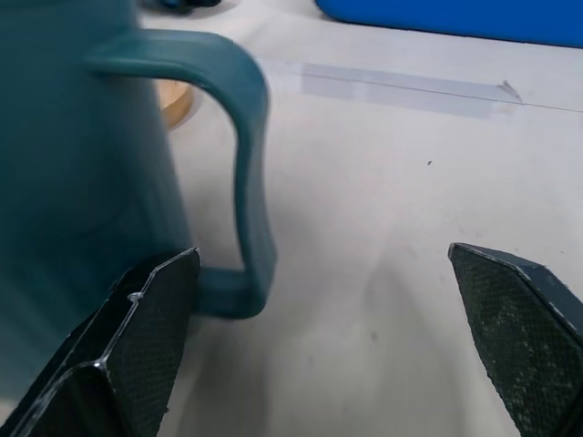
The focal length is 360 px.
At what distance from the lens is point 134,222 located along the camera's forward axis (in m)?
0.08

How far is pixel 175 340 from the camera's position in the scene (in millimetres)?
77

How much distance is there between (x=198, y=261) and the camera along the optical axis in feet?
0.29

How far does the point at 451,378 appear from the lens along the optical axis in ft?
0.32

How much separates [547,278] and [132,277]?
0.08 metres

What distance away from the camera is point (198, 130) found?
18.2cm

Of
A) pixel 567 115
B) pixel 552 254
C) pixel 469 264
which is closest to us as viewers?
pixel 469 264

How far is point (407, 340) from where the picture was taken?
0.11 m

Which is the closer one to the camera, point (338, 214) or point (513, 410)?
point (513, 410)

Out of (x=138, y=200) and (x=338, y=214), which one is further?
(x=338, y=214)

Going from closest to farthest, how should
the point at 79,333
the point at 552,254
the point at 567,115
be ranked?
the point at 79,333
the point at 552,254
the point at 567,115

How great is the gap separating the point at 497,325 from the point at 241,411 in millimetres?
65

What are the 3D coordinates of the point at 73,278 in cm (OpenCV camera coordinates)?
(-4.6, 1.3, 7.7)

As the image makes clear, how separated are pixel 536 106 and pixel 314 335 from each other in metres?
0.21

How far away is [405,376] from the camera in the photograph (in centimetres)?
9.9

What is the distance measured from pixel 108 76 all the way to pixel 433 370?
10.6 centimetres

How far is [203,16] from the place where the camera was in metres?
0.34

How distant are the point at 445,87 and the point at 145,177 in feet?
0.72

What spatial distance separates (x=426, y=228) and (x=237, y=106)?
101mm

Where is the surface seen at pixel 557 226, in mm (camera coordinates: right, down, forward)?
(109, 3, 143)

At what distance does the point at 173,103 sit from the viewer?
0.19m

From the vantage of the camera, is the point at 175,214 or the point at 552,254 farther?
the point at 552,254

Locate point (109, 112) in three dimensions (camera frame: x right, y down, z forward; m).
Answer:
(-0.035, -0.021, 0.070)
